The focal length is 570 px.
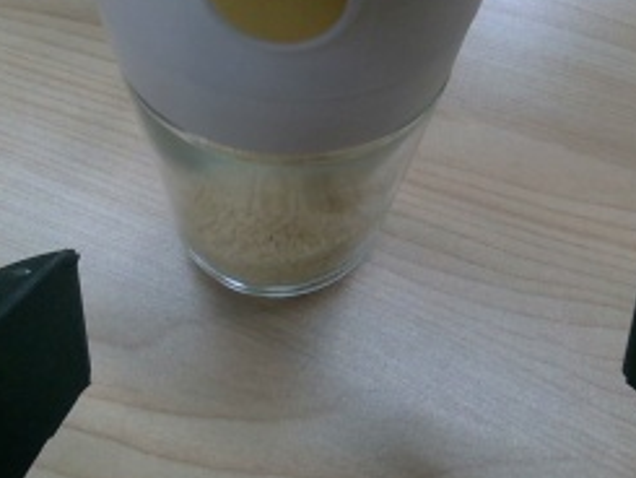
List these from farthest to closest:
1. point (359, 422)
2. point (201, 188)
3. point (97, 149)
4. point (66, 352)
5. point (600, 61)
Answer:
point (600, 61) → point (97, 149) → point (359, 422) → point (201, 188) → point (66, 352)

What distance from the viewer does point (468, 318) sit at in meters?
0.164

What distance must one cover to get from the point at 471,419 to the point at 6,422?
0.392ft

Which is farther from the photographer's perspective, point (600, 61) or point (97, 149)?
point (600, 61)

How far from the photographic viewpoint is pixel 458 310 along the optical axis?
165 millimetres

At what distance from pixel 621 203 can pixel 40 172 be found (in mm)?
185

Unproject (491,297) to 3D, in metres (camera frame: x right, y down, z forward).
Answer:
(0.051, 0.017, 0.168)

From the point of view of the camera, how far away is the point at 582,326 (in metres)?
0.166

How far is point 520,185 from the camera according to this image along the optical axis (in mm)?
184

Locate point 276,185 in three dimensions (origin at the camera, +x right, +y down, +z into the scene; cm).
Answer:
(-0.7, -0.9, 9.8)

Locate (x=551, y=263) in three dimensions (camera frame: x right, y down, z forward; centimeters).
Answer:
(7.1, 0.7, 17.4)

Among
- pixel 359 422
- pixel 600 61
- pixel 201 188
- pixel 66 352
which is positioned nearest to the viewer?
pixel 66 352

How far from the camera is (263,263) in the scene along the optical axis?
0.433 ft

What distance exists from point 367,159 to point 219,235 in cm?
4.3

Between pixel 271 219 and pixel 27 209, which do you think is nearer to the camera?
pixel 271 219

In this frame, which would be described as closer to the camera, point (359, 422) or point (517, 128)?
point (359, 422)

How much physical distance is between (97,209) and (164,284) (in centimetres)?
3.2

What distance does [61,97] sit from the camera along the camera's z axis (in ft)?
0.601

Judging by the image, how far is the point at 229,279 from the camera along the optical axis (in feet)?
0.490

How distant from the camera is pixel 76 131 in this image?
0.179m

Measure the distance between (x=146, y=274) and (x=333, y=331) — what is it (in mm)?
56

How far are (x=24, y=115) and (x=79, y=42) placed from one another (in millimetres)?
33

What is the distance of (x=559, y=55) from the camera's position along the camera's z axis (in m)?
0.207
